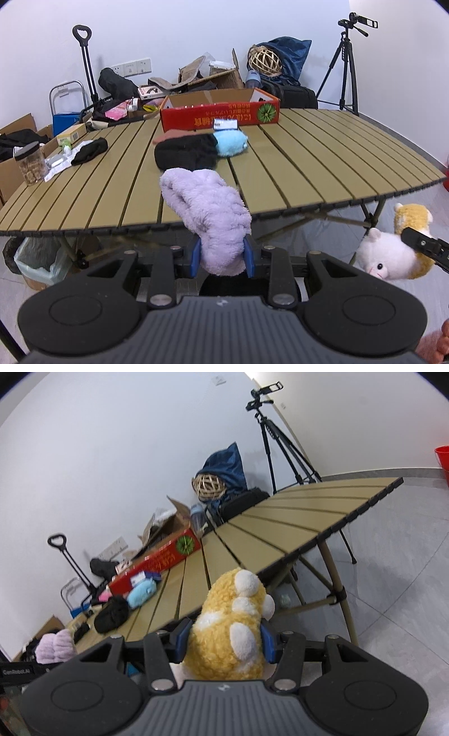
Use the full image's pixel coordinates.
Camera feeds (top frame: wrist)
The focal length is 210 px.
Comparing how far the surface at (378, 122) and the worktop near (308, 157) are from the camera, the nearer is the worktop near (308, 157).
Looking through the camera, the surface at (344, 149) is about 43.1 centimeters away.
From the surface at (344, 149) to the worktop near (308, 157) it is 12.0 centimeters.
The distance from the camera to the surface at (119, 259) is 8.3 centimeters.
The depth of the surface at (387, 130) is 187.4 centimeters.
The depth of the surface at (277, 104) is 53.7 centimeters.
